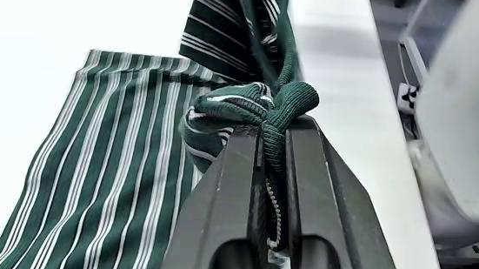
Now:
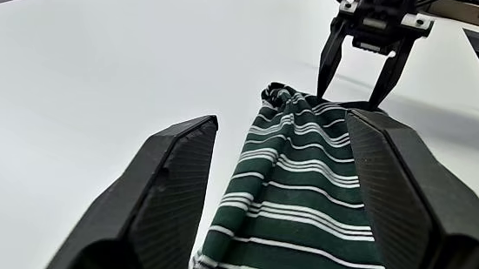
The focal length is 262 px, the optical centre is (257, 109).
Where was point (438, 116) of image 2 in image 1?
[318, 30]
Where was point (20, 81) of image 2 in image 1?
out of view
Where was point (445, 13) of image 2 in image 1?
out of view
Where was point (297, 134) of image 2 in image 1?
moved
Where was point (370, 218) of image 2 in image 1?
on the gripper
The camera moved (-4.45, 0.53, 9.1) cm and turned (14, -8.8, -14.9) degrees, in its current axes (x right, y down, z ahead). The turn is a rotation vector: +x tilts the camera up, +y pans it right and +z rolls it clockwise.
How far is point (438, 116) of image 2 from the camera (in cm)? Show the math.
In image 1: (318, 30)
Lens distortion: small
With the camera's turn undone = (318, 30) rotated by (-14, 8.8, 14.9) degrees = (370, 117)
Disparity in x = 370 - 438 = -68 px
Pixels from centre = 370 - 257 = 113 px
Depth = (focal length * move right - pixels from centre * move ahead) / disparity = (262 * (-4.45) - 113 * 9.1) / (-68) = (-1165.9 - 1028.3) / (-68) = -2194.2 / (-68) = 32.3 cm
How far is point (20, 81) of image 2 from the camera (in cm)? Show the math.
In image 1: out of view, so can't triangulate
Depth: about 25.5 cm
